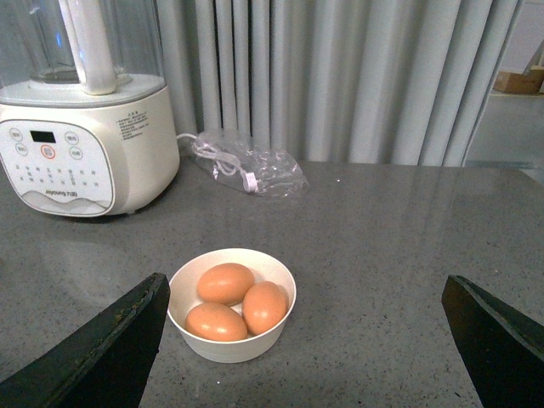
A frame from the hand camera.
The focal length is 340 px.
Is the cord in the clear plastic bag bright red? No, the cord in the clear plastic bag is white.
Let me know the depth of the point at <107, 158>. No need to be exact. approximately 17 inches
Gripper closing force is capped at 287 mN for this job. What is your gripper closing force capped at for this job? My gripper closing force is capped at 287 mN.
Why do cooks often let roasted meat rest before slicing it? Resting helps the meat keep more of its juices when it is cut.
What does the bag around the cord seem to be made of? Clear, thin plastic
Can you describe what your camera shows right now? I see a dark grey surface with a white bowl holding three brown eggs between my two dark gripper fingers. Behind it are a cream-coloured appliance with a button panel and a white cord in a clear plastic bag. A pale grey curtain hangs in the background.
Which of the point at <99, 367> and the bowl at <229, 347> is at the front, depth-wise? the point at <99, 367>
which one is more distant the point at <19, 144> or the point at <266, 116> the point at <266, 116>
